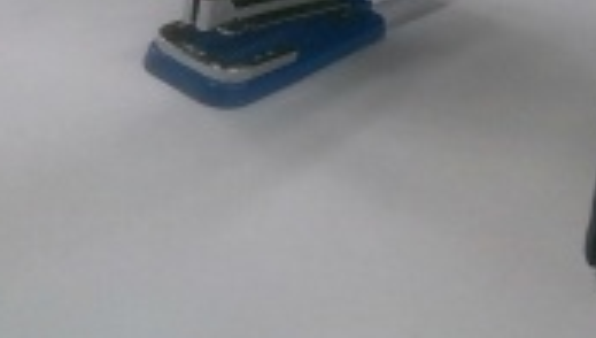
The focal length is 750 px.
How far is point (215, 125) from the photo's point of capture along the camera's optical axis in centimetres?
30.5

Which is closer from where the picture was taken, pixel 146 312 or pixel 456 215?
pixel 146 312

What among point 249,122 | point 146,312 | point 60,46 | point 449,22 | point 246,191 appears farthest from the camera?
point 449,22

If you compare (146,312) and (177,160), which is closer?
(146,312)

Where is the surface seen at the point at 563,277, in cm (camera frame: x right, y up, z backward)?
(8.5, -3.4, -27.0)

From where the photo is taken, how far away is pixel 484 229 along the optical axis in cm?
28.3

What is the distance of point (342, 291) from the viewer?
242 millimetres

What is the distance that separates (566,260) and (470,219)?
0.107 feet

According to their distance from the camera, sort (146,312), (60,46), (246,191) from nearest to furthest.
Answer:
(146,312) < (246,191) < (60,46)

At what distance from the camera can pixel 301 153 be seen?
11.88 inches

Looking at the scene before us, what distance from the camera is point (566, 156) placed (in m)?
0.338

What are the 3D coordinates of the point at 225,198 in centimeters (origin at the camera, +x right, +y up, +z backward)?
(-2.6, -1.0, -26.8)

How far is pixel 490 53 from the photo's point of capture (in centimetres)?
41.7

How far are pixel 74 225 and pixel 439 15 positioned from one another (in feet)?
0.925

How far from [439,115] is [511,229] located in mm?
77

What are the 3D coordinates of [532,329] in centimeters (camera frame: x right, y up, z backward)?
(6.8, -4.7, -24.6)

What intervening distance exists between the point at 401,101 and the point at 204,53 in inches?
3.68

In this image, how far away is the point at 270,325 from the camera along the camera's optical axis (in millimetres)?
224

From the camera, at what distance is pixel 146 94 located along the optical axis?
31.5cm

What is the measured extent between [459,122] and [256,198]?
4.58 inches

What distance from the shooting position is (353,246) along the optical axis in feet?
0.854

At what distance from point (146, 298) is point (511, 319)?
0.111 m

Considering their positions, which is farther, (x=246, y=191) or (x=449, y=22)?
(x=449, y=22)
